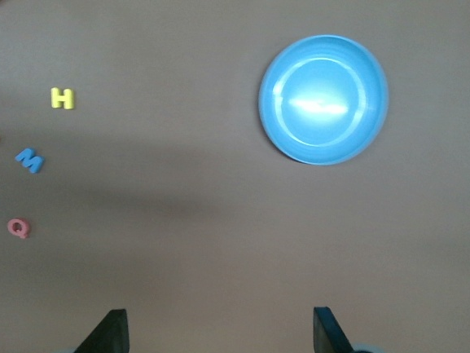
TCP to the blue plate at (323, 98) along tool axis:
0.367 m.
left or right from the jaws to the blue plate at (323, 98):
Right.
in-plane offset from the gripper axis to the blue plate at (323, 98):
0.147 m right, then 0.178 m up.
